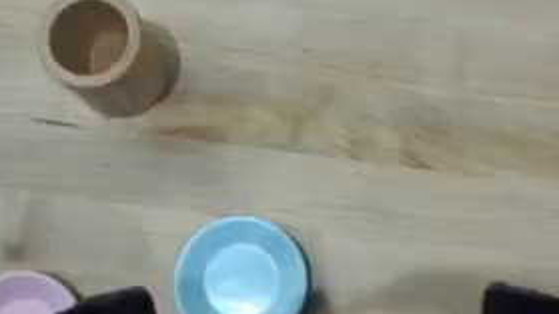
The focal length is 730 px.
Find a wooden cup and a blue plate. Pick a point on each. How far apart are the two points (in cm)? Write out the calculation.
Wooden cup: at (109, 55), depth ≈ 43.0 cm
Blue plate: at (243, 279), depth ≈ 43.2 cm
Offset in the image plane ≈ 15.4 cm
Depth offset = 43.2 - 43.0 = 0.2 cm
Total distance = √(offset in the image plane² + depth offset²) = √(15.4² + 0.2²) = 15.4 cm
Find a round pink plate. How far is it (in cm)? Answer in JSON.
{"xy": [19, 299], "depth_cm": 43.8}
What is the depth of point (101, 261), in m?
0.444
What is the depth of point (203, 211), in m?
0.444
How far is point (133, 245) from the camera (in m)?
0.444
